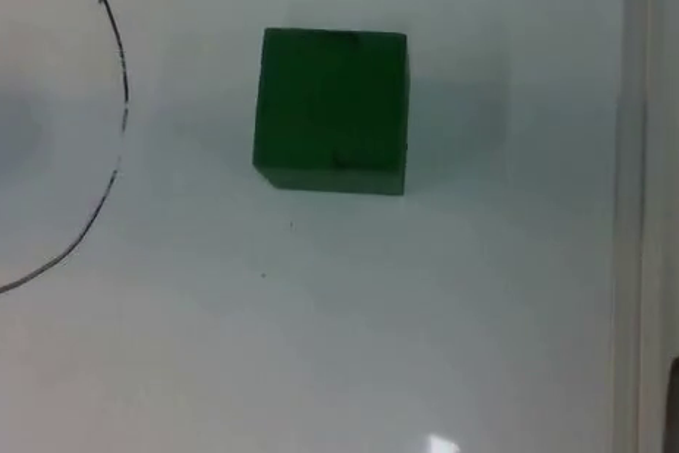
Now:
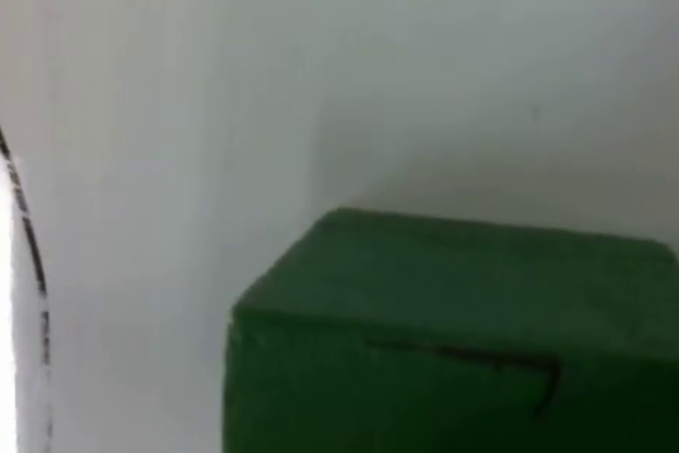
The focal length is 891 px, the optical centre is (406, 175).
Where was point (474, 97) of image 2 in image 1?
[305, 23]
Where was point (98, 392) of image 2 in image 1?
[136, 145]
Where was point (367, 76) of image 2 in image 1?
[264, 15]
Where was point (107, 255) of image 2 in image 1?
[148, 86]
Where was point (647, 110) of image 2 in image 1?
[368, 28]
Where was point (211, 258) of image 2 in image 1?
[193, 86]
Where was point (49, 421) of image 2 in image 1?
[110, 159]
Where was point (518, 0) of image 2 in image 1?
out of view
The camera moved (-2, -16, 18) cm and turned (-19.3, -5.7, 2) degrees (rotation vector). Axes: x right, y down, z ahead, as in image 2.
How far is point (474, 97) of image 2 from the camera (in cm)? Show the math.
Same point in image 1: (305, 23)
Lens distortion: small
With the camera's turn undone = (305, 23) rotated by (19.3, 5.7, -2) degrees = (376, -314)
Parallax in y = -314 - 97 = -411 px
Pixels from centre = -314 - 175 = -489 px
Depth = (focal length * move down - pixels from centre * move ahead) / parallax = (891 * (-16) - (-489) * 18) / (-411) = (-14256 - (-8802)) / (-411) = -5454 / (-411) = 13.3 cm
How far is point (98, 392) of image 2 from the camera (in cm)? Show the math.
Same point in image 1: (136, 145)
Lens distortion: small
With the camera's turn undone = (136, 145) rotated by (19.3, 5.7, -2) degrees = (210, -158)
Parallax in y = -158 - 392 = -550 px
Pixels from centre = -158 - 175 = -333 px
Depth = (focal length * move down - pixels from centre * move ahead) / parallax = (891 * (-16) - (-333) * 18) / (-550) = (-14256 - (-5994)) / (-550) = -8262 / (-550) = 15.0 cm
